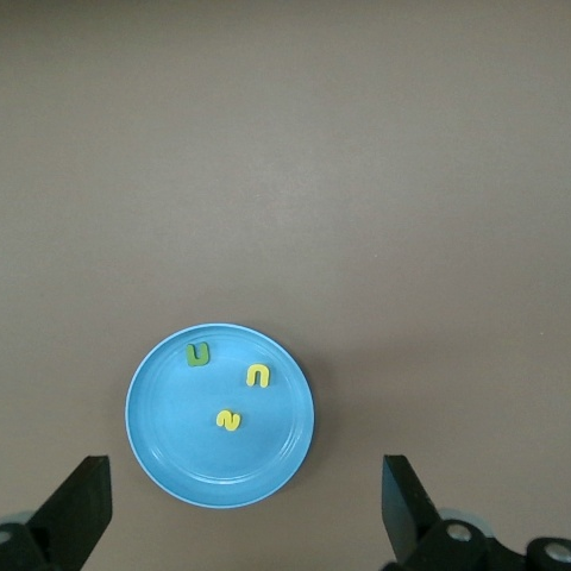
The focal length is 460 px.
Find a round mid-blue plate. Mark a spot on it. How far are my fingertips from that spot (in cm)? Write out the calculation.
Where the fingertips would meet: pixel (248, 465), depth ~ 16.4 cm
Round mid-blue plate: pixel (211, 458), depth ~ 49.9 cm
Forward = object depth - fingertip depth = 49.9 - 16.4 = 33.5 cm
Right of the fingertips ~ -6.1 cm
Down from the fingertips ~ 12.0 cm
Straight-line distance = sqrt(forward**2 + right**2 + down**2) = sqrt(33.5**2 + (-6.1)**2 + 12.0**2) = 36.1 cm
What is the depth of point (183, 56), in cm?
48.5
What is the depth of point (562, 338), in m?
0.490
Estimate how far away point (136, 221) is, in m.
0.495
